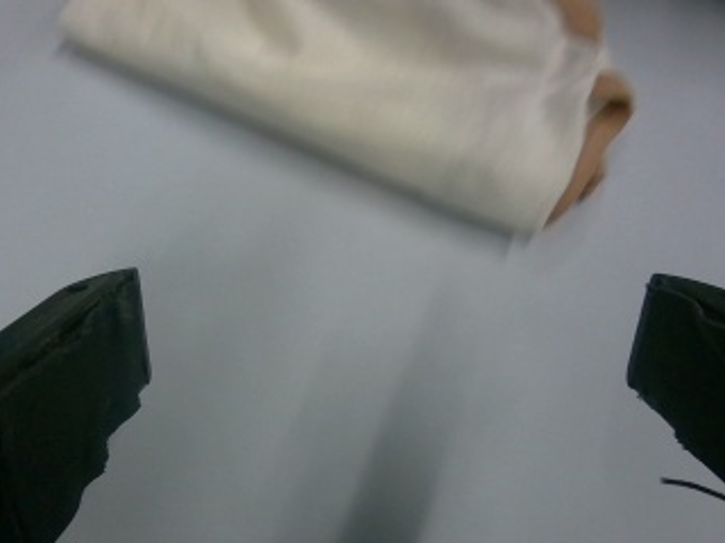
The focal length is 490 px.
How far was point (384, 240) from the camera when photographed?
182mm

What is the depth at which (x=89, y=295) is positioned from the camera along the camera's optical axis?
0.248ft

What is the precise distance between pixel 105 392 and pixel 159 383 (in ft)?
0.27

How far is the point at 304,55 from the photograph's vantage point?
19.9 centimetres

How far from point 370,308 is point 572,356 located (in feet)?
0.23

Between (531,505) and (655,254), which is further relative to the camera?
(655,254)

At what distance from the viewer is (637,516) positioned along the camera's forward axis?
0.15 m

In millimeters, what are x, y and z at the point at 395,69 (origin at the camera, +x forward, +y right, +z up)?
(199, 13, 82)

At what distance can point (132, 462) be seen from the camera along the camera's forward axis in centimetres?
13.9

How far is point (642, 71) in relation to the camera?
243 mm

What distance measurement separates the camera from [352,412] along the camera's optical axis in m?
0.15

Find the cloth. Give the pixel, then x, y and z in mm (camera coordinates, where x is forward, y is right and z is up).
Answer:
(350, 102), at (190, -5, 65)

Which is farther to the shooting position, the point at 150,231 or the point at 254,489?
the point at 150,231

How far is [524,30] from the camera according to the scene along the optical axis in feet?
0.65

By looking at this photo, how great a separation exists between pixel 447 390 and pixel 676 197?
0.434 ft

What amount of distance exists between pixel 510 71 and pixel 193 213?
136mm

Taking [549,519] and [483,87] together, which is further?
[483,87]

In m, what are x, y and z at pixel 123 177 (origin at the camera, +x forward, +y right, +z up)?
(0.183, -0.091, 0.036)
